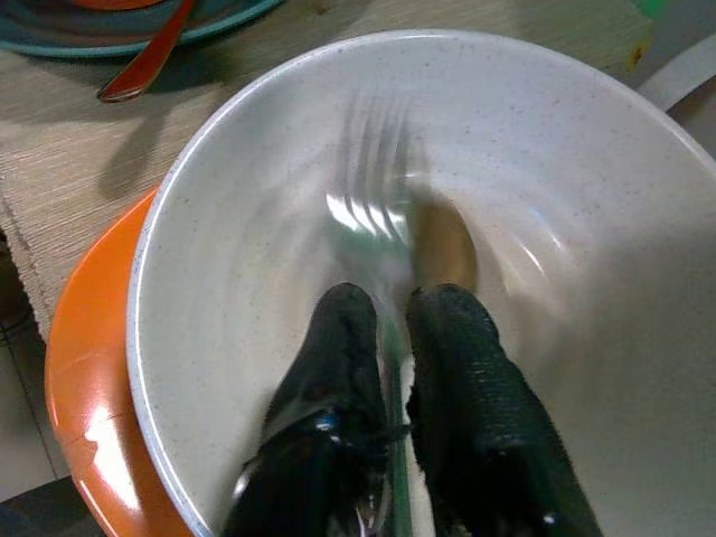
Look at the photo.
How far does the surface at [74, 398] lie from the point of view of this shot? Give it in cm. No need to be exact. The surface at [74, 398] sits about 14 centimetres away.
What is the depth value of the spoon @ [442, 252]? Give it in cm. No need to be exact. 15 centimetres, roughly.
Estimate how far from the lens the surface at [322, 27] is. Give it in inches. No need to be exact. 9 inches from the camera.
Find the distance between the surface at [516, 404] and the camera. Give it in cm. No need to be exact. It's roughly 6 centimetres from the lens.
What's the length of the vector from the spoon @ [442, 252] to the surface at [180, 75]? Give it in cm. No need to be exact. Estimated: 15 centimetres.
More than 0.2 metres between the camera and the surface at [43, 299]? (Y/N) N
